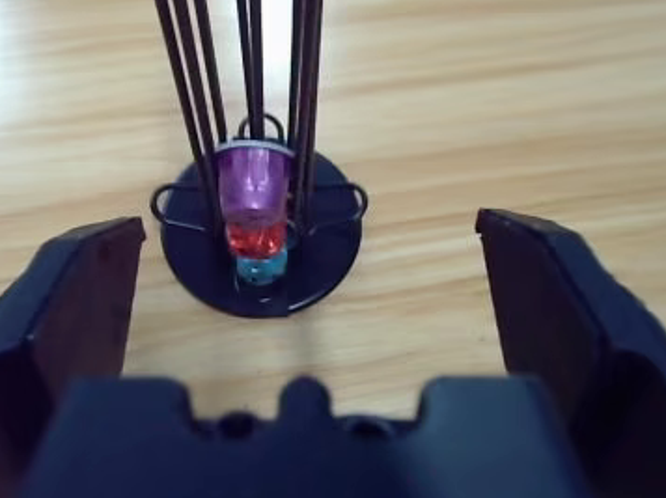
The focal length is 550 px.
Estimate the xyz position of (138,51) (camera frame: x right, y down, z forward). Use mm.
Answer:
(-125, -128, 352)

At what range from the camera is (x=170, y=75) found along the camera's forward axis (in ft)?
1.136

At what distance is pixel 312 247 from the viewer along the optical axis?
0.295 metres

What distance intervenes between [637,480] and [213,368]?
0.734 ft

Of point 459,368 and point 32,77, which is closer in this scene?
point 459,368

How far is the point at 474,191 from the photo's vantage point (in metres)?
0.335

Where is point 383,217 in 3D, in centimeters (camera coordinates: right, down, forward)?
(2.9, -1.8, 32.1)

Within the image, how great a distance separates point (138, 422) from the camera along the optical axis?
55mm

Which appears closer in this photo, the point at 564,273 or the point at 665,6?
the point at 564,273

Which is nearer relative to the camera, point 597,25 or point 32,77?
point 32,77

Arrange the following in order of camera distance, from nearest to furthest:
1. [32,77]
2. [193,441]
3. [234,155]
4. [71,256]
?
1. [193,441]
2. [71,256]
3. [234,155]
4. [32,77]

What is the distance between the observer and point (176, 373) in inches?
10.65

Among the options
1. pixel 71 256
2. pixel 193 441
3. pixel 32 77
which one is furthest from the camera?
pixel 32 77

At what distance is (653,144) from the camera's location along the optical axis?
1.190 ft

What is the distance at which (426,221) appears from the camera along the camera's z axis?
32.4 centimetres

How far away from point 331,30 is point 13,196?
0.227 m

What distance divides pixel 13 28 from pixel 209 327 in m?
0.244

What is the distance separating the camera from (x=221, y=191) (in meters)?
0.217

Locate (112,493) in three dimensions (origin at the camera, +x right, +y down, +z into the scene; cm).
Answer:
(-2.0, 2.2, 4.9)

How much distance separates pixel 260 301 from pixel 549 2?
308mm

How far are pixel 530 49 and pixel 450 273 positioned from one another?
0.182 m

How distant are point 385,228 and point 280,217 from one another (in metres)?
0.107

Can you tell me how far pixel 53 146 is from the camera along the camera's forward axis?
31.7 centimetres
